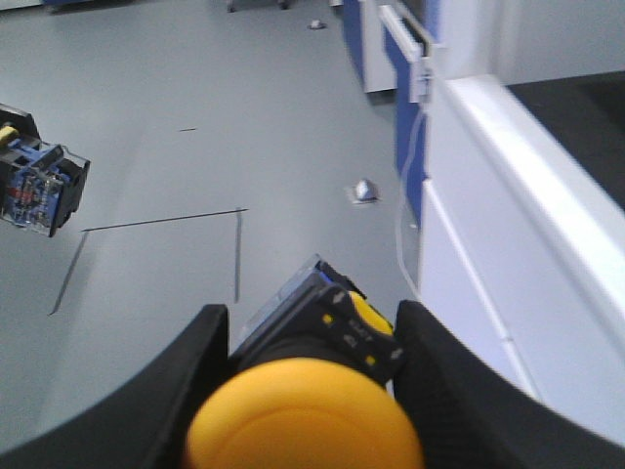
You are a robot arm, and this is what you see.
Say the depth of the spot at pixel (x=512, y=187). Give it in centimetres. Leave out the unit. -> 51.9
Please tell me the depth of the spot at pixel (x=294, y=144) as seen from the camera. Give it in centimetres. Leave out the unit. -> 226.3
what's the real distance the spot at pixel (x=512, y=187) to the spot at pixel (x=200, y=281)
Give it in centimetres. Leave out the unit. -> 127.1
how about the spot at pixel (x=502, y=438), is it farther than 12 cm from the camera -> No
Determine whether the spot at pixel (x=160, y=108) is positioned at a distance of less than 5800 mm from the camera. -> Yes
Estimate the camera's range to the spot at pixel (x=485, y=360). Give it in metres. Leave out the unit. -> 0.717
